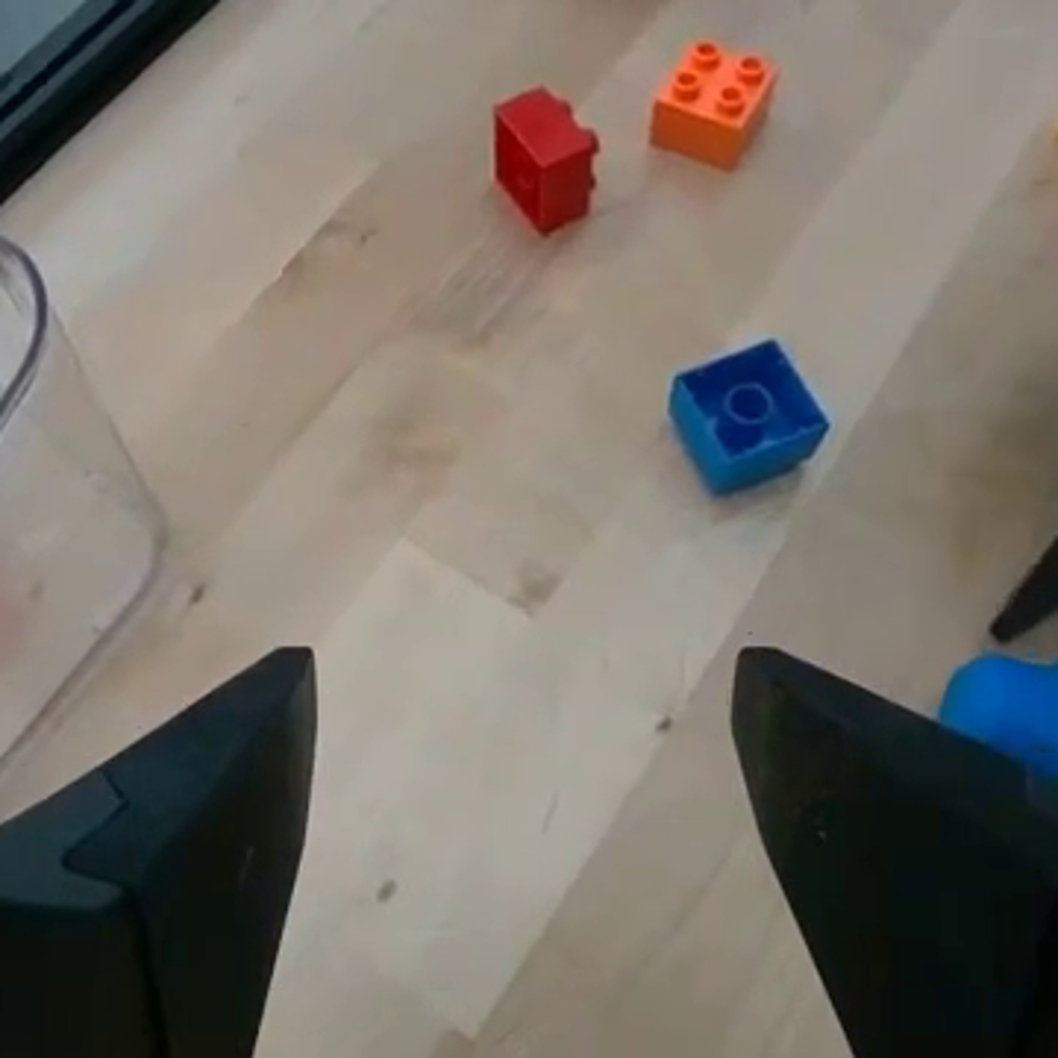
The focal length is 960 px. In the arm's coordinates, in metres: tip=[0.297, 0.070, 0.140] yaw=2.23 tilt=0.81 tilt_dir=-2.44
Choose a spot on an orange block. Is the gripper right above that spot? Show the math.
Orange block: pixel (712, 98)
Spot straight below the gripper: (500, 870)
Error right in the image ~ 0.079 m
Error up in the image ~ 0.240 m
Image right, in the arm's axes = (cos(yaw), sin(yaw)) = (cos(2.23), sin(2.23)) = (-0.612, 0.790)
Image up, in the arm's axes = (-sin(yaw), cos(yaw)) = (-0.790, -0.612)
Move = error right * image right + error up * image up = 0.079 * (-0.612, 0.790) + 0.240 * (-0.790, -0.612) = (-0.238, -0.084) m
New position = tip + move = (0.297, 0.070) + (-0.238, -0.084) = (0.059, -0.014) m
Distance to move = sqrt((-0.238)**2 + (-0.084)**2) = 0.252 m
Lined up (within 0.02 m)? 0.252 >= 0.02, so no
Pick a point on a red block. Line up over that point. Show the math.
Red block: pixel (545, 145)
Spot straight below the gripper: (500, 870)
Error right in the image ~ 0.021 m
Error up in the image ~ 0.211 m
Image right, in the arm's axes = (cos(yaw), sin(yaw)) = (cos(2.23), sin(2.23)) = (-0.612, 0.790)
Image up, in the arm's axes = (-sin(yaw), cos(yaw)) = (-0.790, -0.612)
Move = error right * image right + error up * image up = 0.021 * (-0.612, 0.790) + 0.211 * (-0.790, -0.612) = (-0.180, -0.113) m
New position = tip + move = (0.297, 0.070) + (-0.180, -0.113) = (0.117, -0.043) m
Distance to move = sqrt((-0.180)**2 + (-0.113)**2) = 0.213 m
Lined up before the move (within 0.02 m)? 0.213 >= 0.02, so no
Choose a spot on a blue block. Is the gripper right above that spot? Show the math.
Blue block: pixel (747, 412)
Spot straight below the gripper: (500, 870)
Error right in the image ~ 0.076 m
Error up in the image ~ 0.122 m
Image right, in the arm's axes = (cos(yaw), sin(yaw)) = (cos(2.23), sin(2.23)) = (-0.612, 0.790)
Image up, in the arm's axes = (-sin(yaw), cos(yaw)) = (-0.790, -0.612)
Move = error right * image right + error up * image up = 0.076 * (-0.612, 0.790) + 0.122 * (-0.790, -0.612) = (-0.143, -0.015) m
New position = tip + move = (0.297, 0.070) + (-0.143, -0.015) = (0.154, 0.055) m
Distance to move = sqrt((-0.143)**2 + (-0.015)**2) = 0.144 m
Lined up (within 0.02 m)? 0.144 >= 0.02, so no
